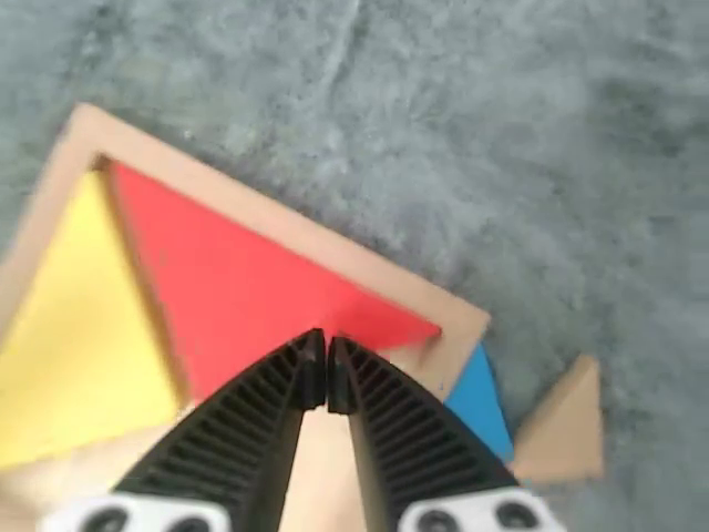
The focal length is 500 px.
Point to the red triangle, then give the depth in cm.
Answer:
(245, 278), 13.3 cm

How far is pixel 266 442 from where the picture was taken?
0.293 ft

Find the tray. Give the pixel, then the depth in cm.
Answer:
(289, 233), 13.3 cm

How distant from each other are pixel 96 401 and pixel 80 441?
0.040 ft

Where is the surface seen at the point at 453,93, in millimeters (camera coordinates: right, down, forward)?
(29, -46, 140)

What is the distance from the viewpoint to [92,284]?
0.433 ft

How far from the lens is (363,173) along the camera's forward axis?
141 millimetres

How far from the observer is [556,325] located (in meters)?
0.146

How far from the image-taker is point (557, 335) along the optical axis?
0.147 metres

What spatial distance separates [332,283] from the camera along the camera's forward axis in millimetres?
134

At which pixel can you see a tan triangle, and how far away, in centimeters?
[565,426], 14.1 centimeters

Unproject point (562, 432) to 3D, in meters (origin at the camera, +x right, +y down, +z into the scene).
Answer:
(0.060, 0.048, 0.141)

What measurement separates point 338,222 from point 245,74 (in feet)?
0.156

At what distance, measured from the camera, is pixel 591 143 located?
142mm

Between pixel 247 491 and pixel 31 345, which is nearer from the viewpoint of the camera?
pixel 247 491

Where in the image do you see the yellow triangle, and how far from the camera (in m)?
(67, 334), 0.133 m

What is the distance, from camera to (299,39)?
0.138m

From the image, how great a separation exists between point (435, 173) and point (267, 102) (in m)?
0.051

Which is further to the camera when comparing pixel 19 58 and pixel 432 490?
pixel 19 58
